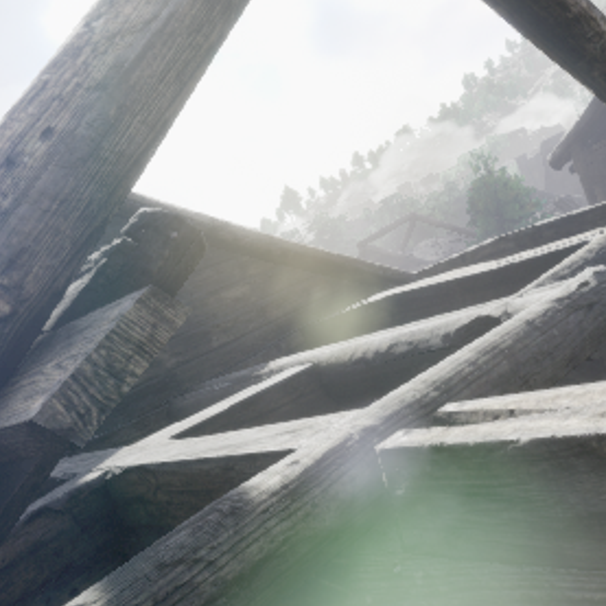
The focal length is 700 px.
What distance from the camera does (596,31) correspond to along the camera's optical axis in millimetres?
5134

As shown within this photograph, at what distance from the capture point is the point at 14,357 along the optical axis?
80.2 inches

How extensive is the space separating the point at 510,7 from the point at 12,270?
4082 millimetres

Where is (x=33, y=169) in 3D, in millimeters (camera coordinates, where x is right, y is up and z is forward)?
(-764, 367, 2127)

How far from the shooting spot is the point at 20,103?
232cm

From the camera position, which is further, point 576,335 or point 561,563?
point 576,335

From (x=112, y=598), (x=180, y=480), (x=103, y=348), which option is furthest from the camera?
(x=180, y=480)

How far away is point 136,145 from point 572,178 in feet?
192

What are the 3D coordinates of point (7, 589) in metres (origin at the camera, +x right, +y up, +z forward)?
(-1.58, -1.55, 3.73)

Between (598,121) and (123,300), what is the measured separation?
2210cm

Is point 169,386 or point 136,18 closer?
point 136,18

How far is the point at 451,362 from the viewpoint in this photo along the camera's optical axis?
3.13 metres

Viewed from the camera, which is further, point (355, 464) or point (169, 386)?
point (169, 386)

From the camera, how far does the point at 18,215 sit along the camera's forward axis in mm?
2042

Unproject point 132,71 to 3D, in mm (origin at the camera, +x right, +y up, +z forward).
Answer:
(-543, 734, 2417)

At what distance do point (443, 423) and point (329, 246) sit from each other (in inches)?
2671

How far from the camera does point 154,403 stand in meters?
7.40

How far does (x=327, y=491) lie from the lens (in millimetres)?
2390

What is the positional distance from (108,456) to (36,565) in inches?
36.3

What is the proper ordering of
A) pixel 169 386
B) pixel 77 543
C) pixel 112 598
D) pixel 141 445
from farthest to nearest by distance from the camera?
pixel 169 386 → pixel 141 445 → pixel 77 543 → pixel 112 598

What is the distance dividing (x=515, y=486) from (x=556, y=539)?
0.62 feet

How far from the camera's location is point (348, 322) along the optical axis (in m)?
8.00

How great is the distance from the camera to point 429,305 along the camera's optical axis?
23.4 ft
